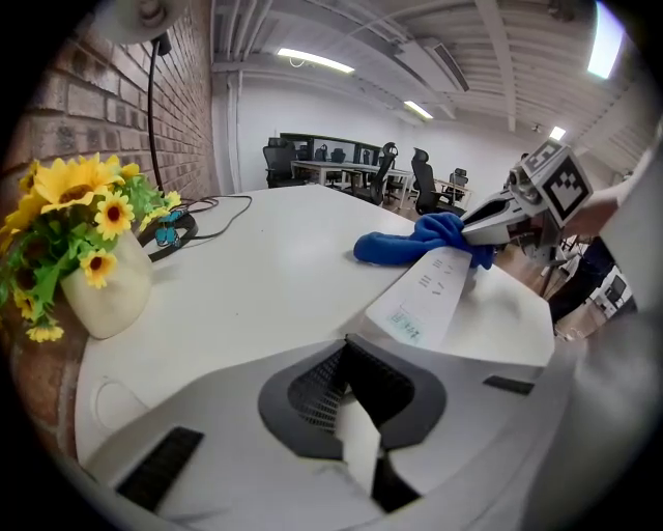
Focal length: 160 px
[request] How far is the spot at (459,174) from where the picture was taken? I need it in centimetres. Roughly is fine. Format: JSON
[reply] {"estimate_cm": 314}
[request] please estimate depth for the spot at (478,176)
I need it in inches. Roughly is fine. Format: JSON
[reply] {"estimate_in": 118}
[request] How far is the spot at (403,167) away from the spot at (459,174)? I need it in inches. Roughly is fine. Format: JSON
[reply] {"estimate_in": 75}
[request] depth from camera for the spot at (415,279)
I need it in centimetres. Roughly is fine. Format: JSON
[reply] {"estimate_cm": 14}
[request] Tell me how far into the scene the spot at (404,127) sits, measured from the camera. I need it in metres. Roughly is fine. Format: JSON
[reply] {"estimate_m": 4.05}
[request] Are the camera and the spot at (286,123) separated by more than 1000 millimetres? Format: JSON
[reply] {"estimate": true}
